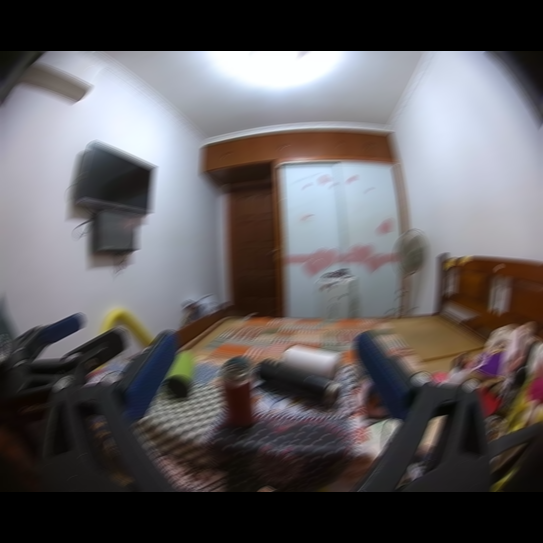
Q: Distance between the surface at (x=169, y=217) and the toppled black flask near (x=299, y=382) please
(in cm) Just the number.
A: 201.7
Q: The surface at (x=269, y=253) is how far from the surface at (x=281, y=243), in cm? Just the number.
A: 66.0
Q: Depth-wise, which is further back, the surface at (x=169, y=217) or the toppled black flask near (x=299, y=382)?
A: surface at (x=169, y=217)
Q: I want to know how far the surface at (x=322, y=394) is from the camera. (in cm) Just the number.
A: 36.6
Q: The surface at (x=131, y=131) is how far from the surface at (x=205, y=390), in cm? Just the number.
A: 196.4
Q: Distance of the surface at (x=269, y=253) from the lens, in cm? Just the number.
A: 305.3
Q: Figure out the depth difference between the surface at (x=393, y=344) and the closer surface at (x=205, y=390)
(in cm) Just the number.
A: 52.9
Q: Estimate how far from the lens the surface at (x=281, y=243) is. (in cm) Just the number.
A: 240.7
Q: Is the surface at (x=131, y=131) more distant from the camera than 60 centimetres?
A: yes
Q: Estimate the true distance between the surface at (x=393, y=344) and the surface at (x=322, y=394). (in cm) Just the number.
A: 87.8
